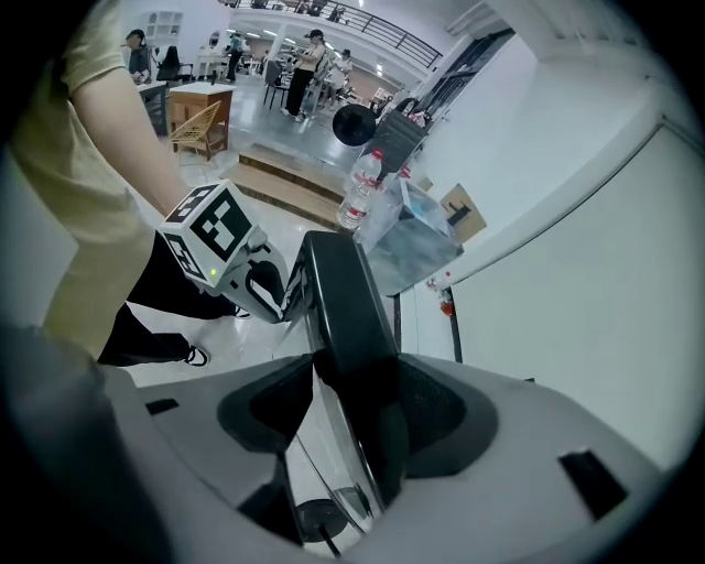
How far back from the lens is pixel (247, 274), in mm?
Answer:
194 mm
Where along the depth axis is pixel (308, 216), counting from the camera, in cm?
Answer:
154.2 cm
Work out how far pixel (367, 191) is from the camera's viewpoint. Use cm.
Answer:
133.2 cm
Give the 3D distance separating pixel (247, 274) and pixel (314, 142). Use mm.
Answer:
2747 mm
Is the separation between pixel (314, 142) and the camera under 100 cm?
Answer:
no
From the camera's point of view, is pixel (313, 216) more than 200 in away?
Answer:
no
